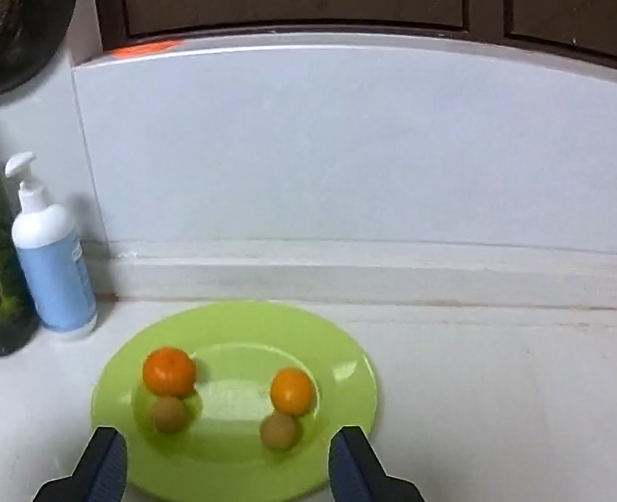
**Question:** The surface at (189, 128) vs the surface at (581, 418): is the first one farther from the camera?
**Answer:** yes

**Question:** Checking: how far is the surface at (95, 172) from my camera right now?
**Answer:** 43.6 centimetres

**Question:** Estimate depth: the surface at (373, 368).
**Answer:** 40.0 centimetres

**Question:** Judging from the image, how far is the surface at (189, 128) from the surface at (373, 368)?
**Answer:** 26.6 centimetres

**Question:** Checking: how far is the surface at (283, 243) from my camera right now?
**Answer:** 47.3 centimetres

**Question:** Could you estimate how far the surface at (228, 347) is from the camera?
**Answer:** 41.4 centimetres

**Question:** What's the 3D distance the surface at (283, 243) to the surface at (581, 418)?
**Answer:** 32.4 centimetres

**Question:** Let me know the depth of the surface at (193, 144).
**Answer:** 42.5 centimetres

